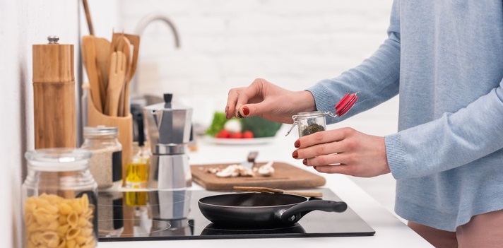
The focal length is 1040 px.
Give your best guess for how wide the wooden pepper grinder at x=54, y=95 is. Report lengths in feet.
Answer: About 0.2 feet
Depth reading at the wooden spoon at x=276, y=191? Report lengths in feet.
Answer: About 6.4 feet
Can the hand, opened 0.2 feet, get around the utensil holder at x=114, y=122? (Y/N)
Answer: N
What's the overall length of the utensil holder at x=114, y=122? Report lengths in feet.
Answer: About 0.6 feet
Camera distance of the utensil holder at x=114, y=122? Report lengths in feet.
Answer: About 7.6 feet
